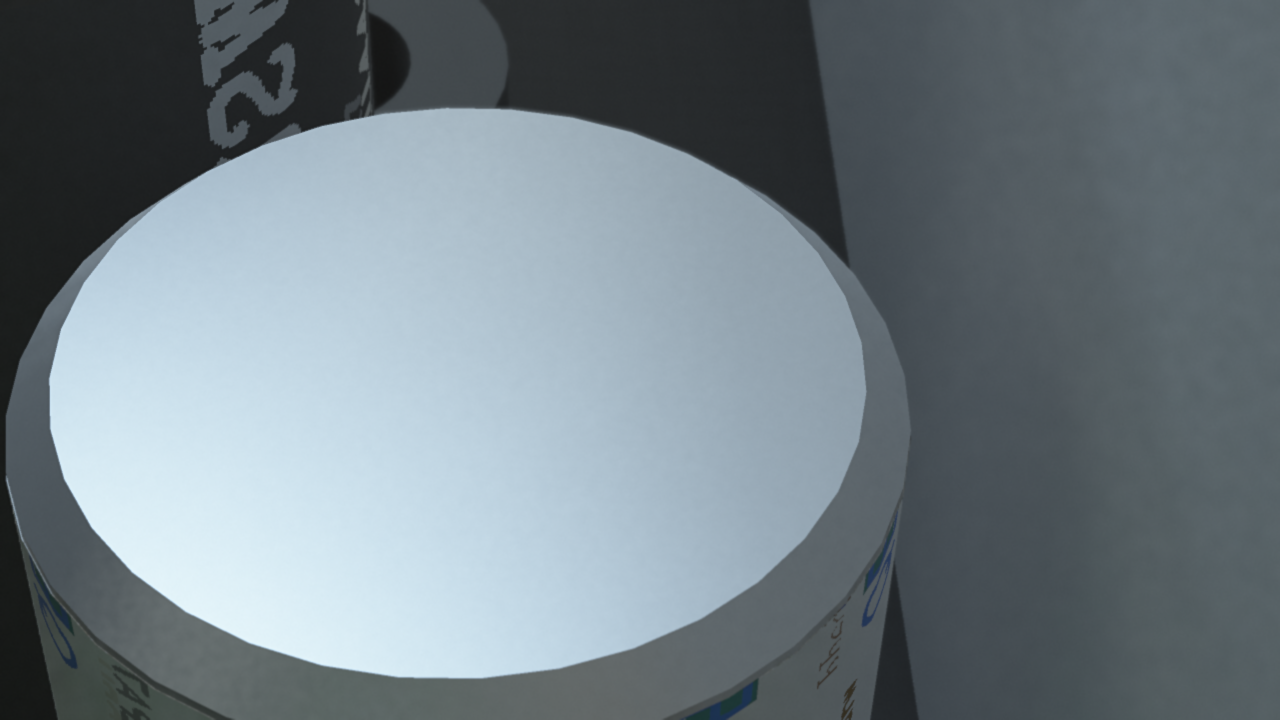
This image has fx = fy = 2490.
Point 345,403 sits 19.9 centimeters from the camera.
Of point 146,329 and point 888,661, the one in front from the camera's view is point 146,329.
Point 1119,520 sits 21.0 centimeters from the camera.
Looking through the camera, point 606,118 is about 40.2 centimeters away.
